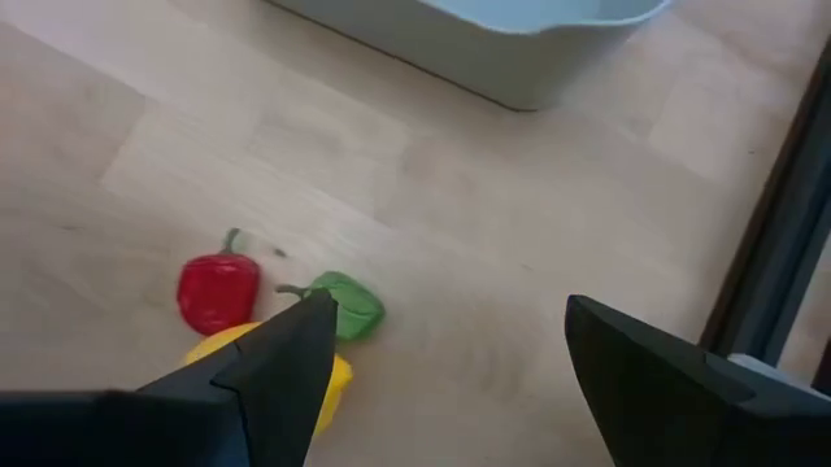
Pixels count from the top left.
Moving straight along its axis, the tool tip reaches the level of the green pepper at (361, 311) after 5 centimeters.
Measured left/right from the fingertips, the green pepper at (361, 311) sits 3 centimeters to the left.
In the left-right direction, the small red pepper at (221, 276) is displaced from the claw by 9 centimeters to the left.
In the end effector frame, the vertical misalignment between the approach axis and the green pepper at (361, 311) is 3 centimeters down.
